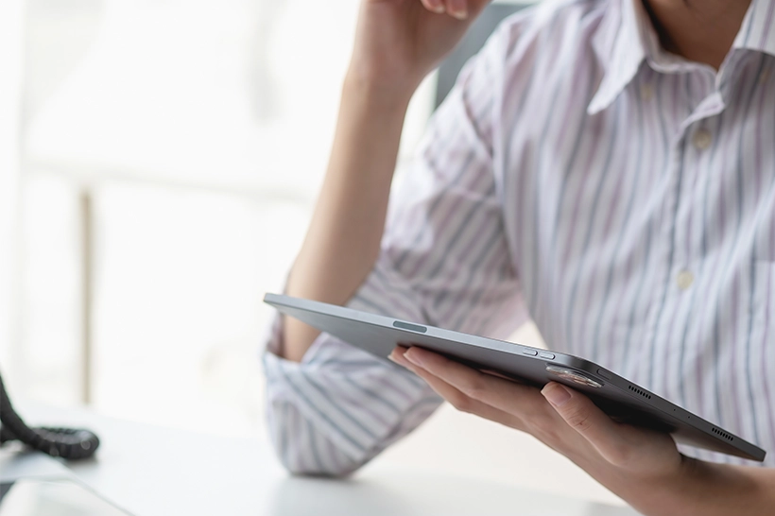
Operator: length the tablet at (521, 369) please
Options: 12 centimetres | 40 centimetres | 18 centimetres | 27 centimetres
Robot: 27 centimetres
Operator: So how far away from us is the tablet at (521, 369) in this picture?
Options: 79 centimetres | 50 centimetres
Robot: 79 centimetres
